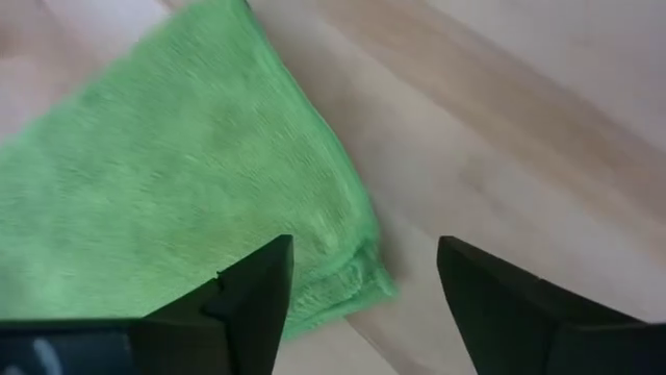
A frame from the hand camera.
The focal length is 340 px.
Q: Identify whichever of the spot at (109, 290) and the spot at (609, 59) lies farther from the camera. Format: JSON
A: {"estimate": "spot at (109, 290)"}
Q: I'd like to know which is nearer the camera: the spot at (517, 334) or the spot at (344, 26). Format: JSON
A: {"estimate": "spot at (517, 334)"}
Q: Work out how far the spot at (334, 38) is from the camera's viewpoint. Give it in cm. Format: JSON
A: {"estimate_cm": 15.2}
